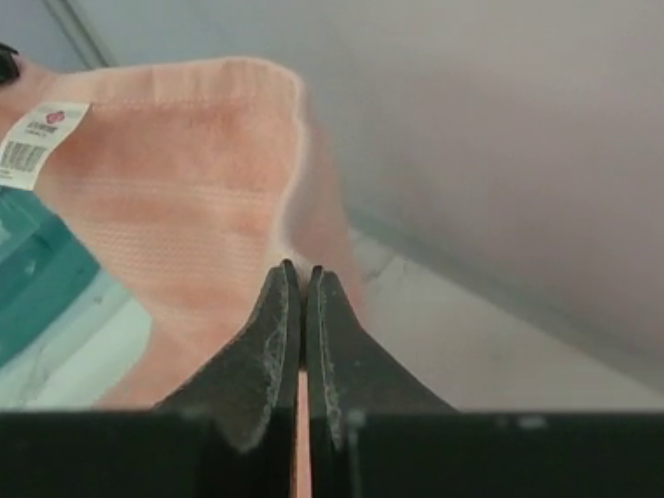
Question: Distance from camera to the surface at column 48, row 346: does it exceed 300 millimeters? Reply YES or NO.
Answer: YES.

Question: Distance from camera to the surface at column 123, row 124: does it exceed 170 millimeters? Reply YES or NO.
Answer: YES.

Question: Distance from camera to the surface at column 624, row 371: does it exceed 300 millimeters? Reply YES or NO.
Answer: YES.

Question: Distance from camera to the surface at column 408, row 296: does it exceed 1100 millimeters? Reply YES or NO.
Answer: NO.

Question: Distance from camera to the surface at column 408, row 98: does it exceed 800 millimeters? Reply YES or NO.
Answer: NO.

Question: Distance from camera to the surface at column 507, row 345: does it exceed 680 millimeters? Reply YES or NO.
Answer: NO.

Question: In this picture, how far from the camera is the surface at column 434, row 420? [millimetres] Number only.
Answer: 36

